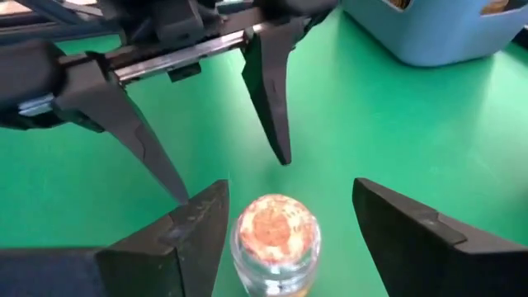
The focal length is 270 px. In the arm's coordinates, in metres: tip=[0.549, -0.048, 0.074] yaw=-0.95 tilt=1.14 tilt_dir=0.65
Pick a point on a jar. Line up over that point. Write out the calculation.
Jar: at (275, 239)
Spot straight below the gripper: (289, 200)
Gap right in the image: about -0.006 m
Gap up in the image: about -0.017 m
Image right, in the arm's axes = (cos(yaw), sin(yaw)) = (cos(-0.95), sin(-0.95)) = (0.582, -0.813)
Image up, in the arm's axes = (-sin(yaw), cos(yaw)) = (0.813, 0.582)
Move = gap right * image right + gap up * image up = -0.006 * (0.582, -0.813) + (-0.017) * (0.813, 0.582) = (-0.017, -0.005) m
New position = tip + move = (0.549, -0.048) + (-0.017, -0.005) = (0.532, -0.053) m
Length of the move = sqrt((-0.017)^2 + (-0.005)^2) = 0.018 m
Lined up before the move (within 0.02 m)? 0.018 < 0.02, so yes
